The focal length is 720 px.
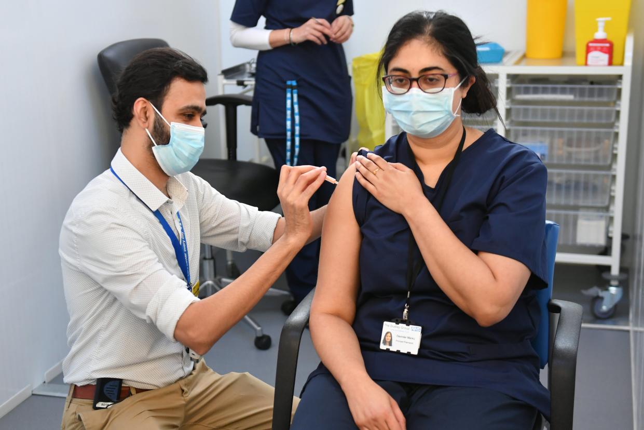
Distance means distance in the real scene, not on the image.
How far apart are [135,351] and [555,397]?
88cm

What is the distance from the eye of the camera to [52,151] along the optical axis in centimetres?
248

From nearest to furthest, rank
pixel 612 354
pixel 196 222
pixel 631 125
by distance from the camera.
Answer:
pixel 196 222 < pixel 612 354 < pixel 631 125

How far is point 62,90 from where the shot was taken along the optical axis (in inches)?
99.1

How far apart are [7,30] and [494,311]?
5.69 feet

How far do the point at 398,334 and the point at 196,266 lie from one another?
0.56 meters

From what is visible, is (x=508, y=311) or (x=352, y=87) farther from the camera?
(x=352, y=87)

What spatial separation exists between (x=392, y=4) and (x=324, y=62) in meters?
1.14

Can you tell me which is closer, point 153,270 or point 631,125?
point 153,270

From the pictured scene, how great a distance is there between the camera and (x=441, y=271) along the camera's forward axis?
1.42 m

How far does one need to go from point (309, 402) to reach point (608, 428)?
126 cm

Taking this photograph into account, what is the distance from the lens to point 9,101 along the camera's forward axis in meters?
2.25

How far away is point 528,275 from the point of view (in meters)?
1.44

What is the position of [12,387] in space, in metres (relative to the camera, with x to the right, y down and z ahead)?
(-1.03, 0.57, 2.40)

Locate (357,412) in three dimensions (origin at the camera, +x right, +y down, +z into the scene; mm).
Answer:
(69, 377, 1378)

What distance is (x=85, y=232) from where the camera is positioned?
1.50 meters

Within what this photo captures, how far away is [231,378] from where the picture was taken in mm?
1750

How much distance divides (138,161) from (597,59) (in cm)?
208

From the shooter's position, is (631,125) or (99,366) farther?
(631,125)

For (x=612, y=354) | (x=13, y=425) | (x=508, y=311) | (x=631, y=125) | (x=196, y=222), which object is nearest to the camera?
(x=508, y=311)

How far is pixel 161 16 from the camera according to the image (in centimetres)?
320

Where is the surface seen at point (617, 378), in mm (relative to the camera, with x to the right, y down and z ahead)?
(1050, 582, 2559)

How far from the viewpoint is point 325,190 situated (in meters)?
2.97
